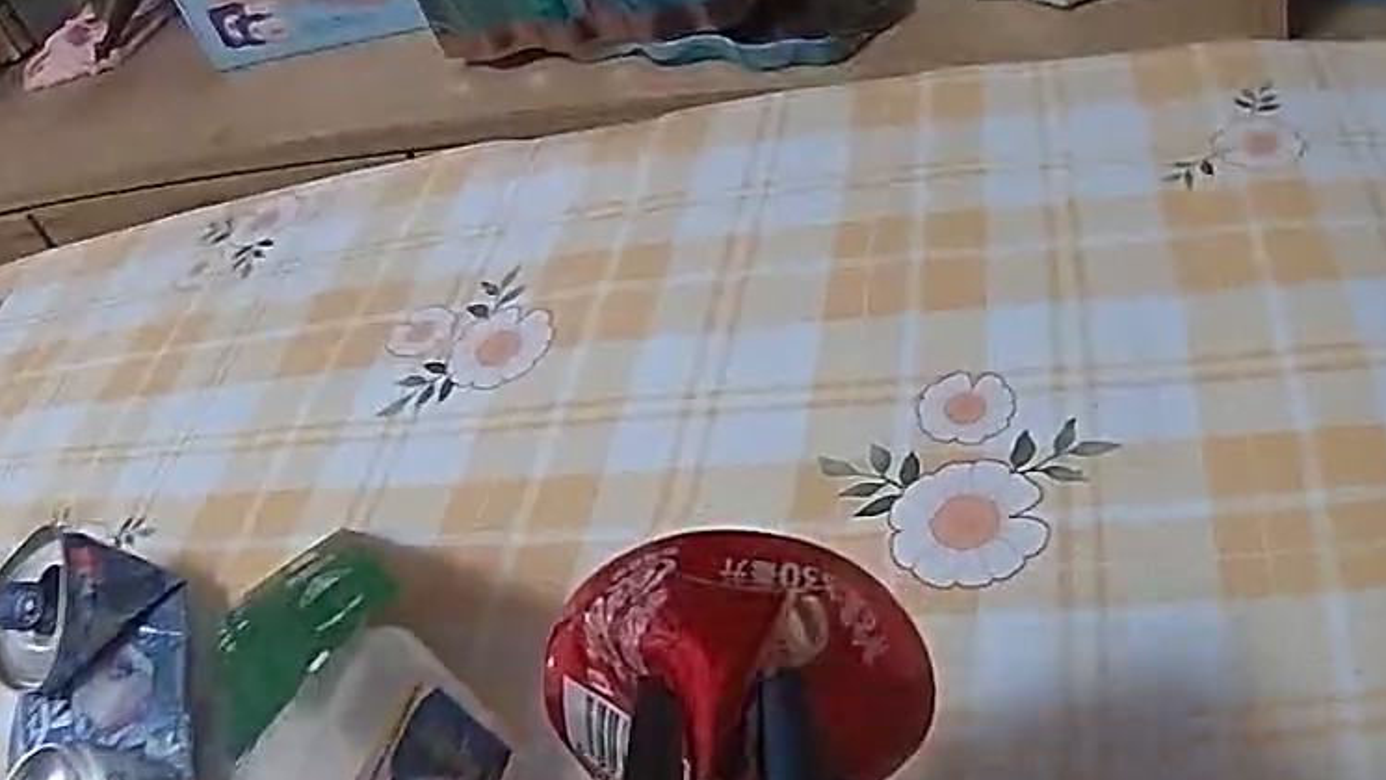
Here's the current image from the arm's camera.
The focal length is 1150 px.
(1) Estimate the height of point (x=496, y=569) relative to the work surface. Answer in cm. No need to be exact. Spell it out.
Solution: zero centimetres
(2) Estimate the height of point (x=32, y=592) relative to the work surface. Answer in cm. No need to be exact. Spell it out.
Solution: four centimetres
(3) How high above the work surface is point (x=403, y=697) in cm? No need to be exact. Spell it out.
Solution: five centimetres
